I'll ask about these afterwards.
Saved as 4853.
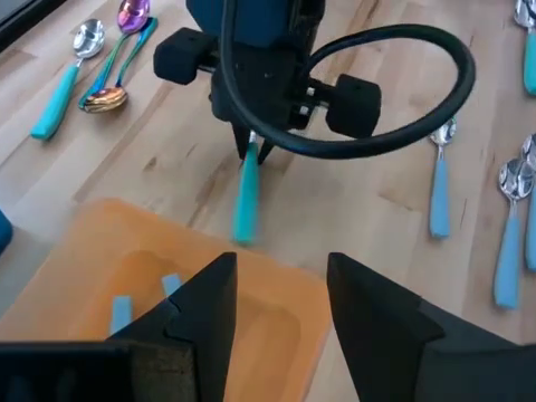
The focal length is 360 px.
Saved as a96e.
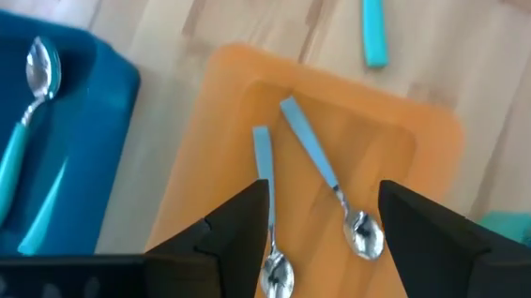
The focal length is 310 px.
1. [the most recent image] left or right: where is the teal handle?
left
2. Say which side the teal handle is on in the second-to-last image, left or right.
left
